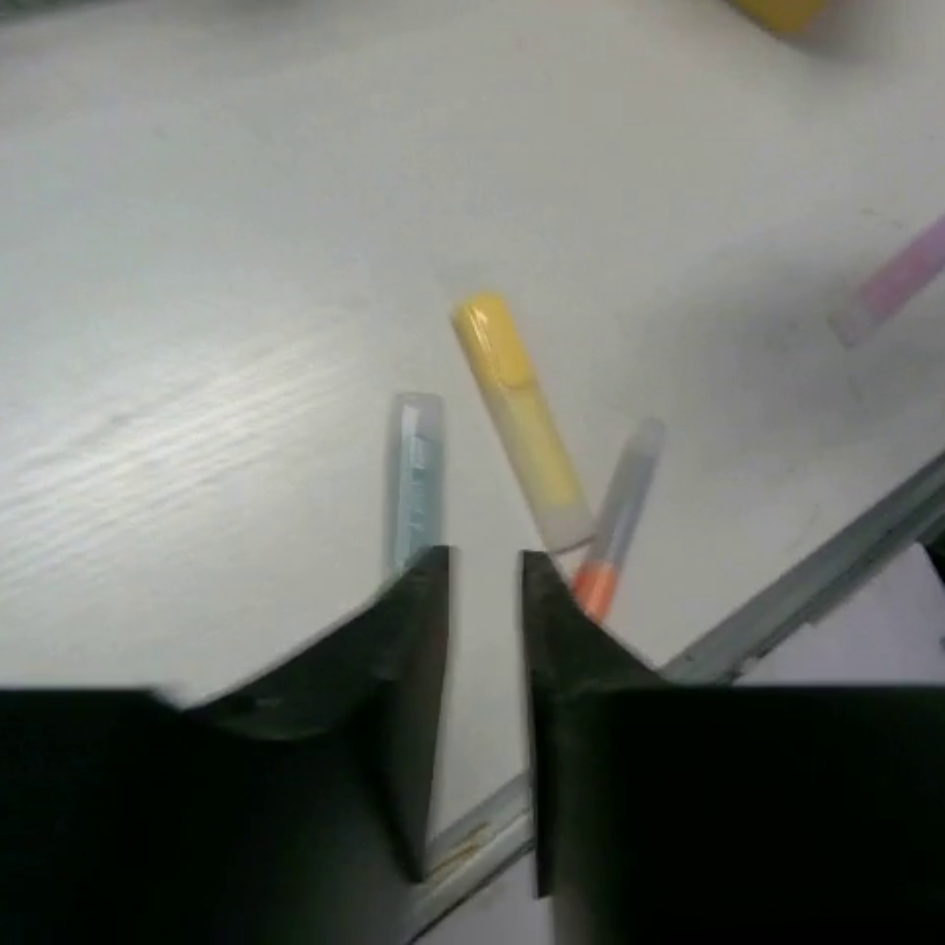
If the orange at (617, 522) shifted slightly right in the frame, would the horizontal distance between the orange at (617, 522) and the green highlighter at (414, 481) shrink? no
Which is nearer the left edge of the frame, the green highlighter at (414, 481) or the orange at (617, 522)? the green highlighter
